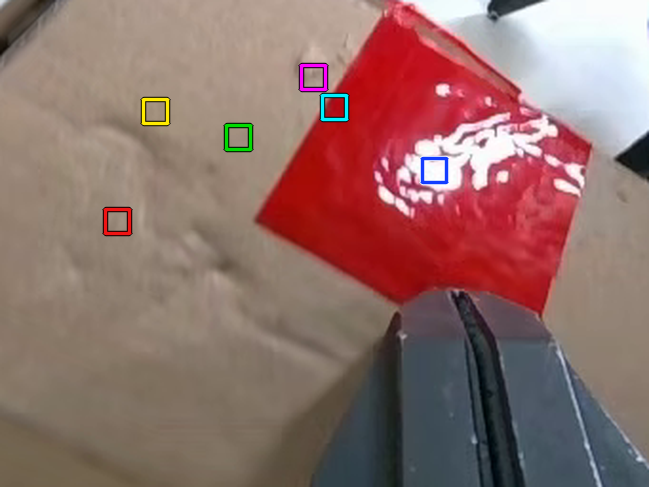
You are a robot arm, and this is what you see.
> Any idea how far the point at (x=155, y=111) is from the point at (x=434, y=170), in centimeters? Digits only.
4.3
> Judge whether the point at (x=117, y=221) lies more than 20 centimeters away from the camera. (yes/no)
no
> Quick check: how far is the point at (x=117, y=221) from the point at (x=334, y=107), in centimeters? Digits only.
3.9
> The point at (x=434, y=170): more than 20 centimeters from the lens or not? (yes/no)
no
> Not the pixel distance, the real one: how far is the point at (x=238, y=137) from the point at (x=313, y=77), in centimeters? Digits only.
1.8
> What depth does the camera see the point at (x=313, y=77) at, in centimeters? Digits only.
12.0
